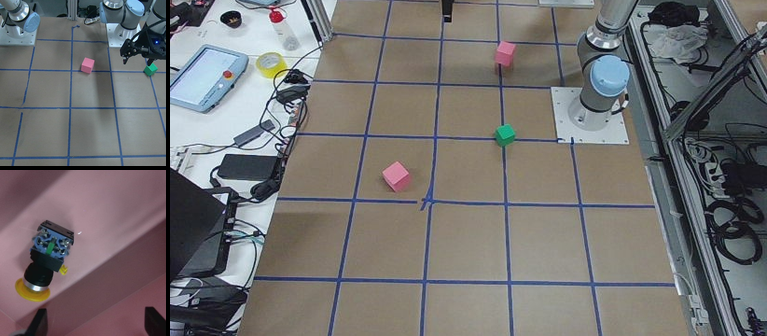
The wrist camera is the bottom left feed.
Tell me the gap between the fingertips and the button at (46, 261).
approximately 2.7 in
